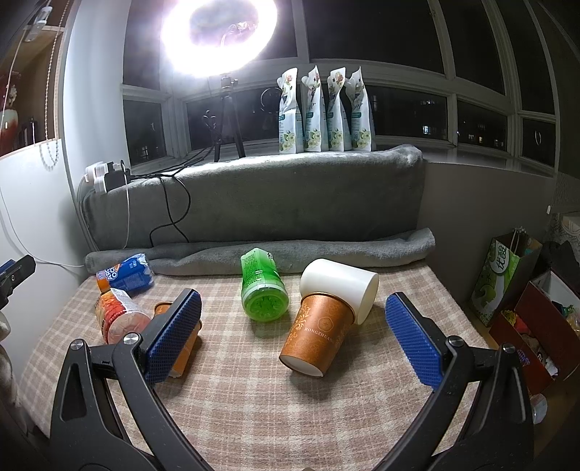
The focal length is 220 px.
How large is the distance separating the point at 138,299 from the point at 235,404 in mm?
296

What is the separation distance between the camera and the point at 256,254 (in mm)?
364

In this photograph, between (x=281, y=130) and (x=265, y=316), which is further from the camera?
(x=281, y=130)

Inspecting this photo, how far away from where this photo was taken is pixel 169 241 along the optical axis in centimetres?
44.6

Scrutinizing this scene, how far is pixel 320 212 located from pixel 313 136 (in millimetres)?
233

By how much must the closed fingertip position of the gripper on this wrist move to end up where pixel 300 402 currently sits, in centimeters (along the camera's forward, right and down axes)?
(5.6, 0.8, 14.9)

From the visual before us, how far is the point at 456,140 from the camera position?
1.010 m

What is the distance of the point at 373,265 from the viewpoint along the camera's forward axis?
1.258ft

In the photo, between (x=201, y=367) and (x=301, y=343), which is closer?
(x=301, y=343)

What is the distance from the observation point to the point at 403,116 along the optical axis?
3.399ft

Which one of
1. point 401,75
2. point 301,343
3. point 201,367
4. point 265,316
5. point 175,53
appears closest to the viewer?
point 301,343

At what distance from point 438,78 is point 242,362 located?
1.539 m

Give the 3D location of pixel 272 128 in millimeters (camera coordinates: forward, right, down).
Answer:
(1102, -105, -535)

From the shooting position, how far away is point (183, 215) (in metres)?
0.416

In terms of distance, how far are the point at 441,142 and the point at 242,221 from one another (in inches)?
50.83

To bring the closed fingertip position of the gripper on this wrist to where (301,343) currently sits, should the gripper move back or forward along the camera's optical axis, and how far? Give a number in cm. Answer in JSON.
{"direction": "forward", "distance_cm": 8.0}

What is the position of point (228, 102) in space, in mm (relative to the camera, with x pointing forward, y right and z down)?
(423, -140, -280)

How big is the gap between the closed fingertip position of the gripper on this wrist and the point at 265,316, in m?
0.194

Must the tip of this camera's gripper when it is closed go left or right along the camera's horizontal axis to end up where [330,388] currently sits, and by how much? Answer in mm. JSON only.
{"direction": "right", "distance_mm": 41}

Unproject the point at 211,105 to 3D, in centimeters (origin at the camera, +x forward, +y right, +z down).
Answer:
(102.7, -43.6, -66.9)

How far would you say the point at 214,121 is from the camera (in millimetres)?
419

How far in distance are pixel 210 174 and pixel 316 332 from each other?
0.326m

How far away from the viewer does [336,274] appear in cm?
28.4

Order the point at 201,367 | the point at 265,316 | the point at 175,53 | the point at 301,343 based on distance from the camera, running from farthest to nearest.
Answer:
the point at 175,53
the point at 265,316
the point at 201,367
the point at 301,343

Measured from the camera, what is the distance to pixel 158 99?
84.2 centimetres

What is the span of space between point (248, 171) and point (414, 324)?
1.197 ft
